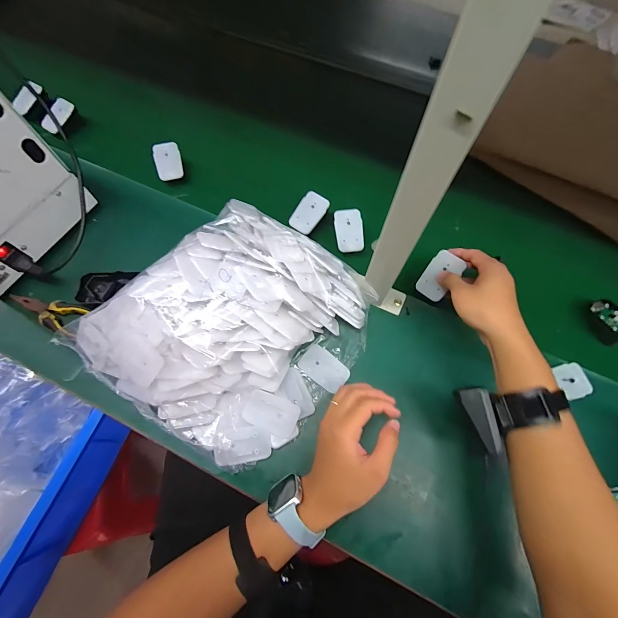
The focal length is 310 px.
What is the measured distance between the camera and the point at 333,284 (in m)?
0.446

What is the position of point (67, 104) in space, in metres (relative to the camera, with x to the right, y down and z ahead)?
(-0.453, -0.384, 0.581)

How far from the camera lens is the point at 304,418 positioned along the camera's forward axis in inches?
16.01

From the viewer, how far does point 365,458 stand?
12.58 inches

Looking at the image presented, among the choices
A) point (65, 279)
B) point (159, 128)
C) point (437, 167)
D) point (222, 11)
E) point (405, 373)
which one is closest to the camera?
point (437, 167)

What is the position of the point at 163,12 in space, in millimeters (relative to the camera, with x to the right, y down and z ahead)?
(-603, -1230, 1285)

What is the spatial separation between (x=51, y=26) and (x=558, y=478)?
169.4cm

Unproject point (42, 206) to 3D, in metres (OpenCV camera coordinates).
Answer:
(-0.390, -0.149, 0.453)

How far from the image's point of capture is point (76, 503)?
21.75 inches

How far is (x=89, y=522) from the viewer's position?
582 millimetres

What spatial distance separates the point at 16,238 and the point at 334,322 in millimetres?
470

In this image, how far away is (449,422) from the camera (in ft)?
1.326

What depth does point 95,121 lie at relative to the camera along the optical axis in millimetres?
1306

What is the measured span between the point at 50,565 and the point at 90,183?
668mm

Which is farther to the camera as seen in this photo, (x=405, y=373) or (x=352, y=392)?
(x=405, y=373)

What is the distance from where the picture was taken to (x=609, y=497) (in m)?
0.269

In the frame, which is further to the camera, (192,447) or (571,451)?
(192,447)

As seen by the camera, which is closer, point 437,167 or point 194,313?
point 437,167

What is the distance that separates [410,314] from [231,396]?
28.3cm

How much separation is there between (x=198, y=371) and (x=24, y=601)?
56.6cm

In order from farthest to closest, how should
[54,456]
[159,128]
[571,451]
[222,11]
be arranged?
[159,128], [222,11], [54,456], [571,451]

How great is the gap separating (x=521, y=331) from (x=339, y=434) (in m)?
0.228

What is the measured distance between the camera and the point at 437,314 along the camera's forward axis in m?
0.459
